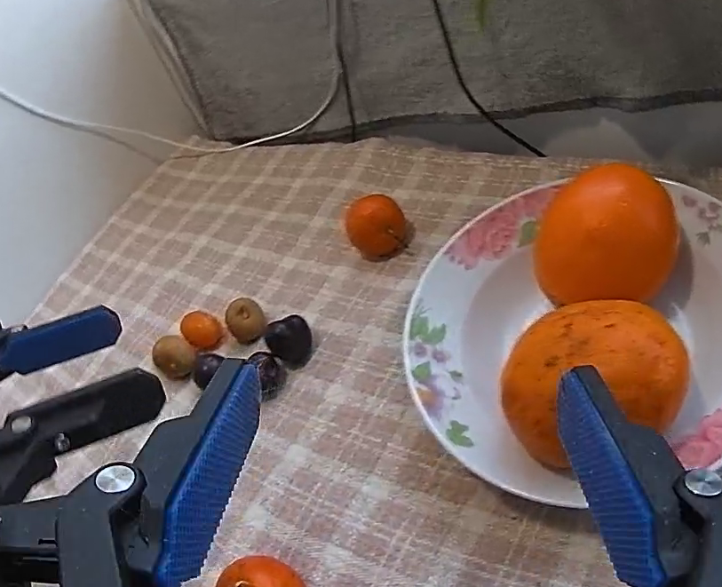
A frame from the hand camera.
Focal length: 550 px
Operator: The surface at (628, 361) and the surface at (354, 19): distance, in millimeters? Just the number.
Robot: 321
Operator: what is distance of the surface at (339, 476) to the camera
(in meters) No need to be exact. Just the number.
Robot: 0.25
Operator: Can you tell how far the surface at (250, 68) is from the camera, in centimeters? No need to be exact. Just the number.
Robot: 47
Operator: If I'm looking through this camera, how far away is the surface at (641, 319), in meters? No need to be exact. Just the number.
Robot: 0.17
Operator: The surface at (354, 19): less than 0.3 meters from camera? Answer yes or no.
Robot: no
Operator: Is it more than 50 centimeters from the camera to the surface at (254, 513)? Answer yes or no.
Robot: no
